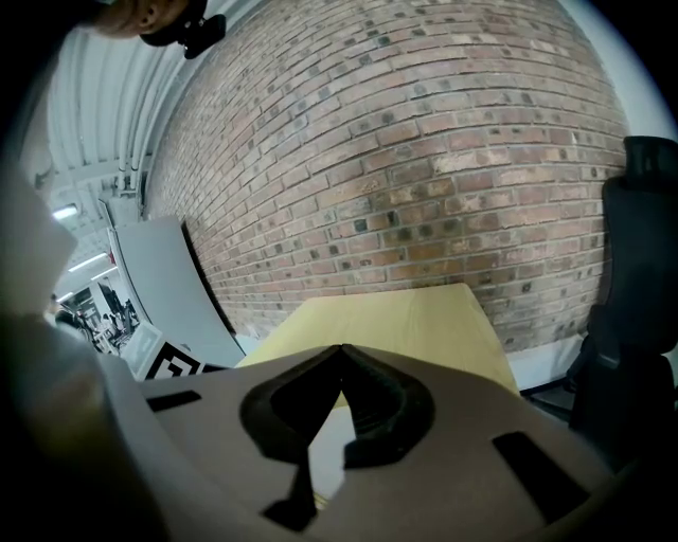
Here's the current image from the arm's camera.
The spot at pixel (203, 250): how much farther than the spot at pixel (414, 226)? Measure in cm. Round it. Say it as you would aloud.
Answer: fifty-four centimetres
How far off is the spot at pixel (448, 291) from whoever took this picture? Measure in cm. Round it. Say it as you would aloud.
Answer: forty-two centimetres
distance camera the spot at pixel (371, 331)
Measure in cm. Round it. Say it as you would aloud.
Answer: thirty-eight centimetres
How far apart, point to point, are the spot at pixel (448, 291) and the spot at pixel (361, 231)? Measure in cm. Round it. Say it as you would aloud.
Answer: thirty-three centimetres
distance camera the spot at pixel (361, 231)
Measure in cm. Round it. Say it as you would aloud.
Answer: fifty-one centimetres
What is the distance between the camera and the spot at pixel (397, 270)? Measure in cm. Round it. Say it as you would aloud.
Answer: fifty-one centimetres
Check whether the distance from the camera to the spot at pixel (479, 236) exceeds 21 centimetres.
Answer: yes
